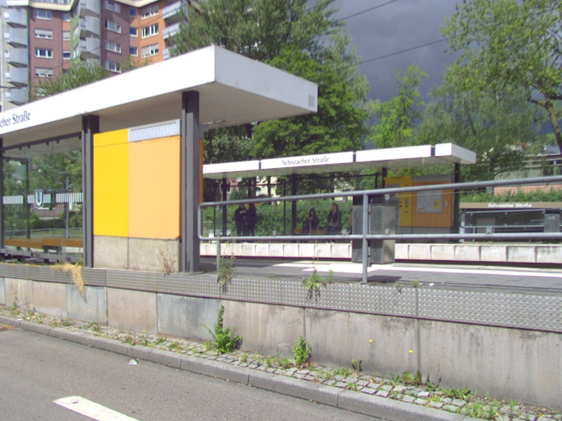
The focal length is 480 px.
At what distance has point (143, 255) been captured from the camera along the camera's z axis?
6667mm

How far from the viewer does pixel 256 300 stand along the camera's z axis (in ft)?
17.9

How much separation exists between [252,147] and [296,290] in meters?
32.1

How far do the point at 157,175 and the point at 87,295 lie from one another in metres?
2.46

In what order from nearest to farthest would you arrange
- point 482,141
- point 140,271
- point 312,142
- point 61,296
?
point 140,271
point 61,296
point 482,141
point 312,142

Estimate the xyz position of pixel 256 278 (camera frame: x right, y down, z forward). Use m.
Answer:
(-0.29, 0.76, 5.51)

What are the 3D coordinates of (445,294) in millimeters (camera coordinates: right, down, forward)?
(1374, 691, 4230)

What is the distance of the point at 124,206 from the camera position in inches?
275

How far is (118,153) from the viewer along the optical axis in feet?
23.1

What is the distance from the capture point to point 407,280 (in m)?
4.54

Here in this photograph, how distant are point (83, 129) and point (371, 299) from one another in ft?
17.7

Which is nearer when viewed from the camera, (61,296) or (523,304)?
(523,304)

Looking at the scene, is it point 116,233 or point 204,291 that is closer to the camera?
point 204,291

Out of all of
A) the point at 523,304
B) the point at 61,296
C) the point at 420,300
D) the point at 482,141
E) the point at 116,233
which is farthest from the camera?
the point at 482,141

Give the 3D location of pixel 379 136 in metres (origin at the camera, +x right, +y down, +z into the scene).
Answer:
(12.30, -9.07, 63.60)

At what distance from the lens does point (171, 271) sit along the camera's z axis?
20.6 ft

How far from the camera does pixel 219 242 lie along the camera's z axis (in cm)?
584

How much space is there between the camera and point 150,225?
657 cm

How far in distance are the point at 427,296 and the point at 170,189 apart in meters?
3.54

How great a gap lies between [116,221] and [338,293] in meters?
3.83

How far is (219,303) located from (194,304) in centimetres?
47

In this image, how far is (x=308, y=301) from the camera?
195 inches

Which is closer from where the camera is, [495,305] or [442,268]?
[495,305]
